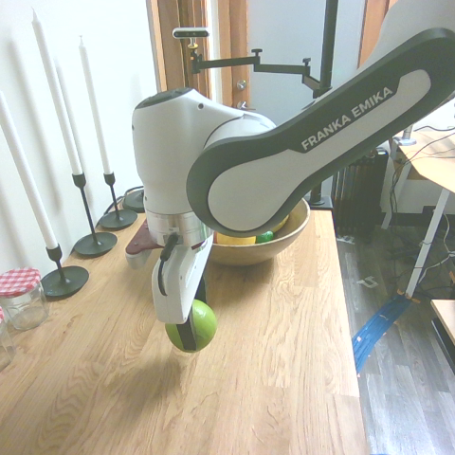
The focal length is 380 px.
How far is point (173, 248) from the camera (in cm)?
44.7
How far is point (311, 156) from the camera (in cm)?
32.1
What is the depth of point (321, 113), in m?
0.309
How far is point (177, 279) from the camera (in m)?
0.427
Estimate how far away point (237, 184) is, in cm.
32.4
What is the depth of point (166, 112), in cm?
39.3
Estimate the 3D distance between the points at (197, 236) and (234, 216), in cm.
13.3
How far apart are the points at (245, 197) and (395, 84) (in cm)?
14.8
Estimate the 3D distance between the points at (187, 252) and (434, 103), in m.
0.291
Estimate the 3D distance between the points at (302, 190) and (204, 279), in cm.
28.7
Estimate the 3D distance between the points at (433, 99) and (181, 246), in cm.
29.9
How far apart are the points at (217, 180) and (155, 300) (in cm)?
18.1
